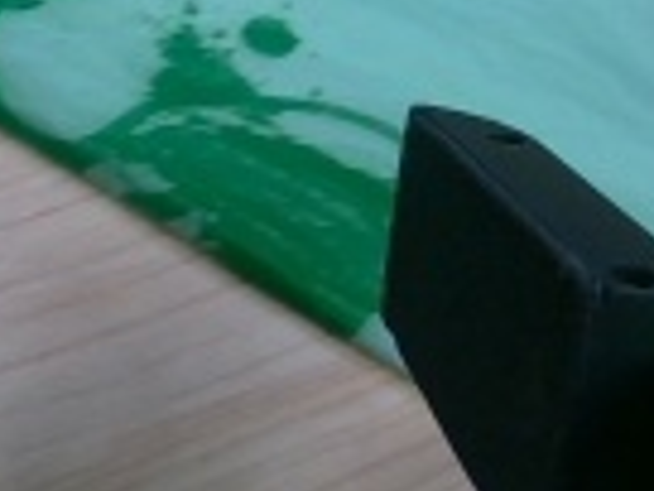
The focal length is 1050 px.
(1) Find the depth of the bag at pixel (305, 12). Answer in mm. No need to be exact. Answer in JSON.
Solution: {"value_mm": 162}
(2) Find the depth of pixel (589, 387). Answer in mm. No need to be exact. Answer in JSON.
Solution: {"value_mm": 81}
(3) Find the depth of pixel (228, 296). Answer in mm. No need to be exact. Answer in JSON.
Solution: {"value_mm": 139}
